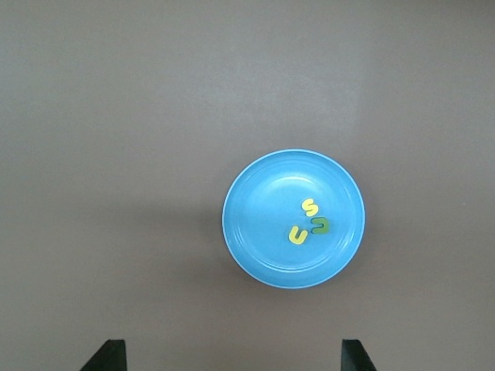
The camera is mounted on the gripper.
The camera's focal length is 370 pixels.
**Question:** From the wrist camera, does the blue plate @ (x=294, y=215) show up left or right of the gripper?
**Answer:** right

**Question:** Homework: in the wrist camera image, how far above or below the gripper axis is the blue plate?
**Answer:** up by 0.023 m

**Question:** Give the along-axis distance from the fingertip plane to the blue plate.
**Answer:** about 0.360 m

